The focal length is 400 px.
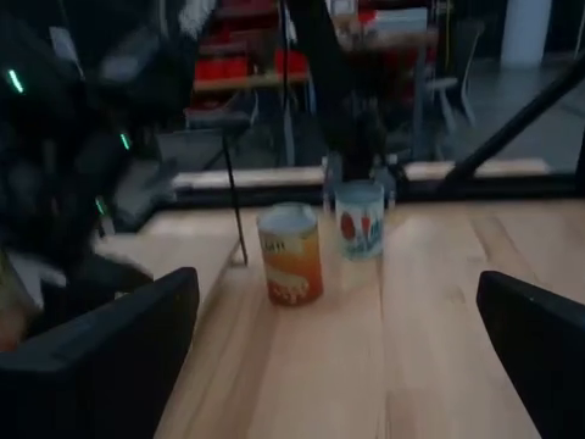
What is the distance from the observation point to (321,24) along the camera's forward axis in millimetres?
505

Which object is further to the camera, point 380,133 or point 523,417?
point 380,133

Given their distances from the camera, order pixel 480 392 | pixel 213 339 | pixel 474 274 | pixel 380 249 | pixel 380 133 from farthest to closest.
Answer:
pixel 380 133, pixel 380 249, pixel 474 274, pixel 213 339, pixel 480 392

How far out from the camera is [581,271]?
44.6cm

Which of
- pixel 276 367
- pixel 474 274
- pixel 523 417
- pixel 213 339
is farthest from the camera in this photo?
pixel 474 274

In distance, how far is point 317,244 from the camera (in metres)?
0.44

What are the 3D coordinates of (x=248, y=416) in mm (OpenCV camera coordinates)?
(-37, 166, 332)

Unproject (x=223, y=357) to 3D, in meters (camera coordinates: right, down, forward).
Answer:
(-0.068, 0.138, 0.395)

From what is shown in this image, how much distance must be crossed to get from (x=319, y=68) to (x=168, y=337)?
511 millimetres

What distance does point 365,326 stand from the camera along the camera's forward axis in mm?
411

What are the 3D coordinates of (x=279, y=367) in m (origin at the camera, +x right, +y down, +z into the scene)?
(-0.012, 0.141, 0.376)

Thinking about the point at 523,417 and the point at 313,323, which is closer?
the point at 523,417

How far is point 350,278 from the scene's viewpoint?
490 mm

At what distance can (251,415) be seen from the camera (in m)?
0.33

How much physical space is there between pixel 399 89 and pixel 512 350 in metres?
2.83

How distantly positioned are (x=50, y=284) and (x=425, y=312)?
344mm

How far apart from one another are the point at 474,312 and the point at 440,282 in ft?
0.20

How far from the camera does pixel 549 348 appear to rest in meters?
0.08

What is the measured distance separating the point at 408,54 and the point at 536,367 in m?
2.75

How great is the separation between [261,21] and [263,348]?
132.17 inches

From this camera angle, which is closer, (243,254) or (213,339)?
(213,339)

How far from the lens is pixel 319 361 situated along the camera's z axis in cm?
37.6

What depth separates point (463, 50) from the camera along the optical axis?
2.73 metres
